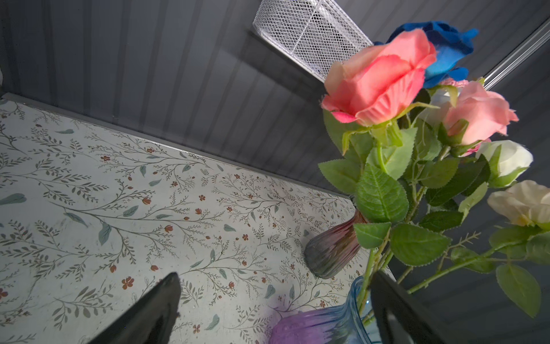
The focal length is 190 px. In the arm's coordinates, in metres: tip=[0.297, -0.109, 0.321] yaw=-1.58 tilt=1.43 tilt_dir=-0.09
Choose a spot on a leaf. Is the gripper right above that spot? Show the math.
Leaf: pixel (419, 245)
Where the gripper would land: below the image
Error right in the image ≈ 0.127 m
Error up in the image ≈ 0.049 m
Image right, in the arm's axes = (cos(yaw), sin(yaw)) = (cos(-1.58), sin(-1.58)) = (-0.009, -1.000)
Image up, in the arm's axes = (-sin(yaw), cos(yaw)) = (1.000, -0.009)
Move = error right × image right + error up × image up = 0.127 × (-0.009, -1.000) + 0.049 × (1.000, -0.009) = (0.048, -0.127) m
New position = tip + move = (0.297, -0.109) + (0.048, -0.127) = (0.345, -0.236) m
Length of the move = √(0.048² + (-0.127)²) = 0.136 m
Lined up (within 0.02 m)? 0.136 ≥ 0.02, so no
